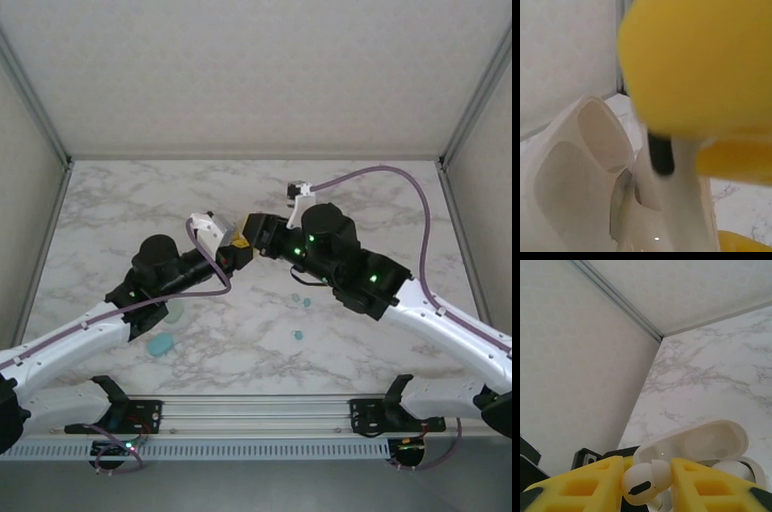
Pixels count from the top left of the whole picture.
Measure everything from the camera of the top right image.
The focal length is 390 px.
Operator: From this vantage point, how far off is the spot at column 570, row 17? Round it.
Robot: The depth is 29 inches.
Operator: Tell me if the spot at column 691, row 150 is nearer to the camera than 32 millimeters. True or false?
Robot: False.
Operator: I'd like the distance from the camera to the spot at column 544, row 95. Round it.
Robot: The spot at column 544, row 95 sits about 29 inches away.
